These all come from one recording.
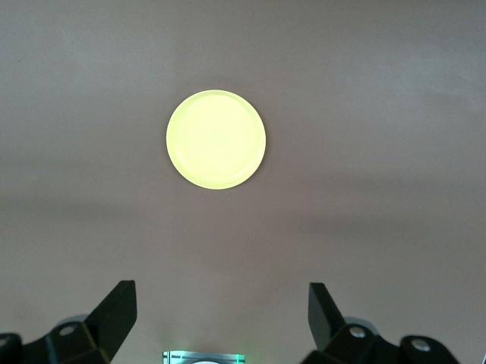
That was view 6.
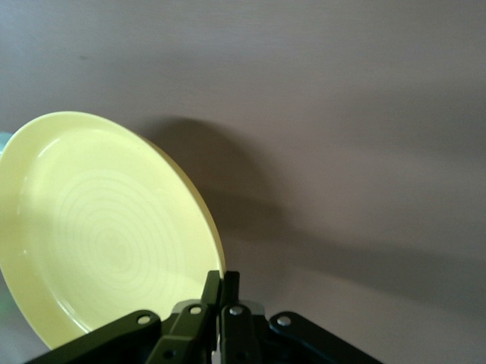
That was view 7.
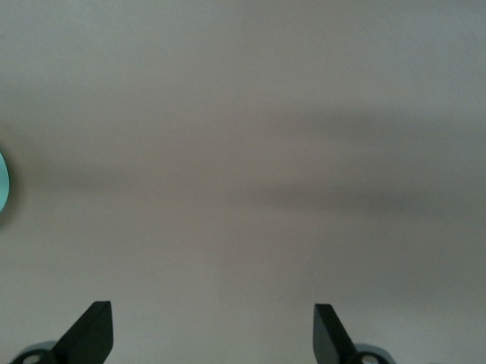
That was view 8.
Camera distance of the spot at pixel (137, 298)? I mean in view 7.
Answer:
roughly 20.1 cm
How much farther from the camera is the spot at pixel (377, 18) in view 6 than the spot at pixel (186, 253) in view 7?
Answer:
33.5 cm
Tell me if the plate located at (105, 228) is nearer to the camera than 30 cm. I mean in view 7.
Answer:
yes
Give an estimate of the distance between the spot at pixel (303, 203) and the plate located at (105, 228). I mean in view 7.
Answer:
roughly 13.3 cm
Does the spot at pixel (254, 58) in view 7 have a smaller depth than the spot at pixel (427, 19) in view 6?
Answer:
yes
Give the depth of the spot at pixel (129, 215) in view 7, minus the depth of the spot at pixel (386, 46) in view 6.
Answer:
-33.7 cm
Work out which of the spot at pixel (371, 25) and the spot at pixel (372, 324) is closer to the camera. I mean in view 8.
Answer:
the spot at pixel (371, 25)
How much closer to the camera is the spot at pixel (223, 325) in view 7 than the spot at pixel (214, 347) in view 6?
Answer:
57.5 cm
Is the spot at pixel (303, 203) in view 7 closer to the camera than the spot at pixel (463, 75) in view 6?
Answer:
yes
